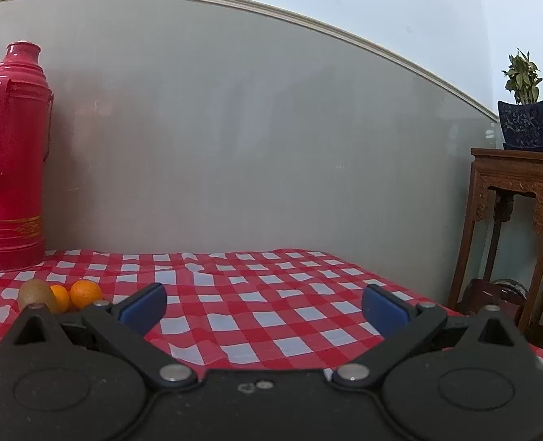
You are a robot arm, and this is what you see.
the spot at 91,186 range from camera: 492 millimetres
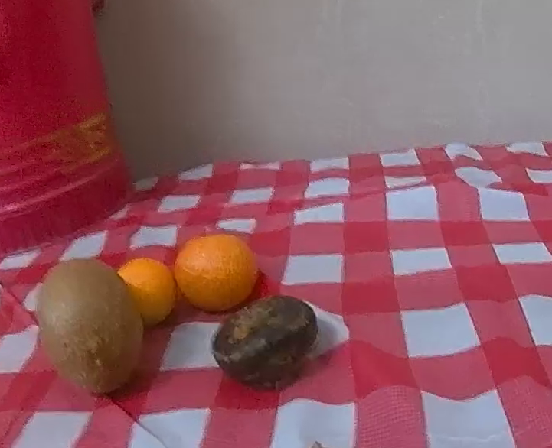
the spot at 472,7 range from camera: 445 millimetres
